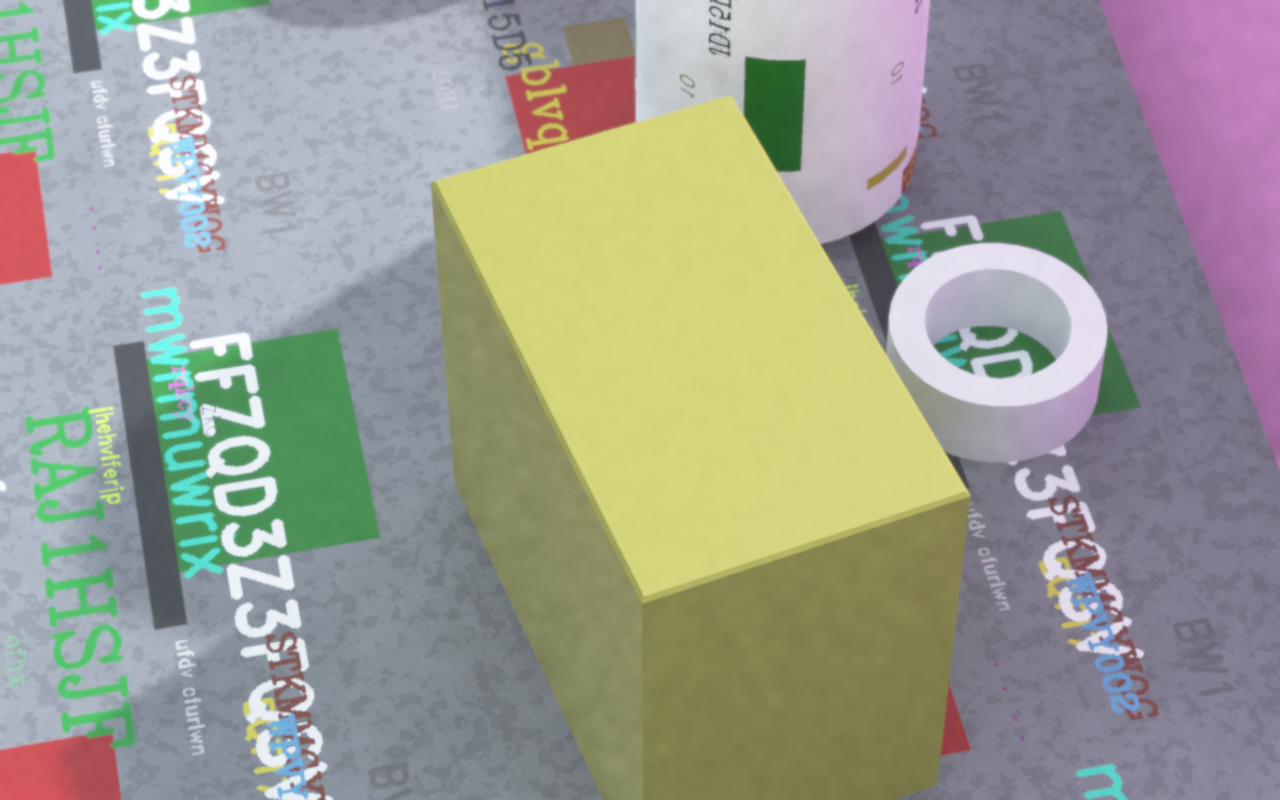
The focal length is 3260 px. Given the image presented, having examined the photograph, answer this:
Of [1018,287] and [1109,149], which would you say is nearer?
[1018,287]

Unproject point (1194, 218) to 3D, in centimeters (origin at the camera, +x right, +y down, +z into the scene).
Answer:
(12.7, -4.1, 74.4)

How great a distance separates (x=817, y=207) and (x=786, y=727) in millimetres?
157

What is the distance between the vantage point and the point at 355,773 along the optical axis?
0.656 m

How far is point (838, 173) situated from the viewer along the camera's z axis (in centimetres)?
72.4

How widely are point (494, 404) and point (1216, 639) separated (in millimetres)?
161

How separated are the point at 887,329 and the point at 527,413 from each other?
0.477 feet

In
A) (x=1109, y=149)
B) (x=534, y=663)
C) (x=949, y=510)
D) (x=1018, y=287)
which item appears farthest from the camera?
(x=1109, y=149)

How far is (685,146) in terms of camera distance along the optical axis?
636mm

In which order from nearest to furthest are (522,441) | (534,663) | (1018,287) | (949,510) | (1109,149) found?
(949,510), (522,441), (534,663), (1018,287), (1109,149)

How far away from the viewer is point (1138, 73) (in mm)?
774

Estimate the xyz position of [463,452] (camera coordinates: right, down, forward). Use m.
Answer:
(-0.037, 0.011, 0.683)

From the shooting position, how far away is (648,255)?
0.618 meters

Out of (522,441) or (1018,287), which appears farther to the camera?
(1018,287)

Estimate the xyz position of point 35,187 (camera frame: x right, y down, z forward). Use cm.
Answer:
(-14.1, -5.0, 76.2)

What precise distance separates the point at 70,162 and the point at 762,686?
0.253 m

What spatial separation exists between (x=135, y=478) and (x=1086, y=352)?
207mm

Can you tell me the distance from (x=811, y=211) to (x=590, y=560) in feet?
0.528

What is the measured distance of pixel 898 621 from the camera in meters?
0.602

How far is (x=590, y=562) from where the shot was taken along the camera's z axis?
59.6cm

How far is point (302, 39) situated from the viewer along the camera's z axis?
0.793 meters

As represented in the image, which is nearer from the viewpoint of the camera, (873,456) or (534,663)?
(873,456)

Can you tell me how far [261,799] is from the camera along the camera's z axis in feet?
2.140
